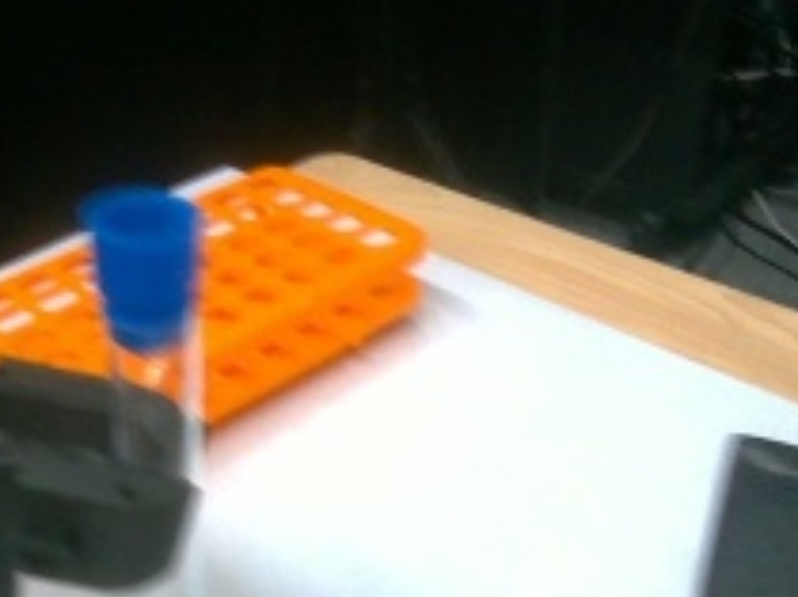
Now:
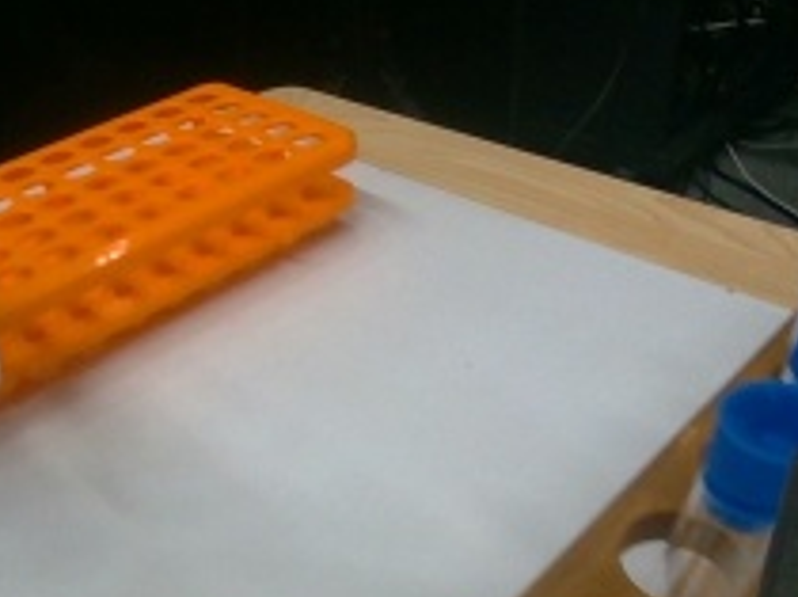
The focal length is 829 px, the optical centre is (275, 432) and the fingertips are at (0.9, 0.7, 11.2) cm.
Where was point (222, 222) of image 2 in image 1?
[292, 322]
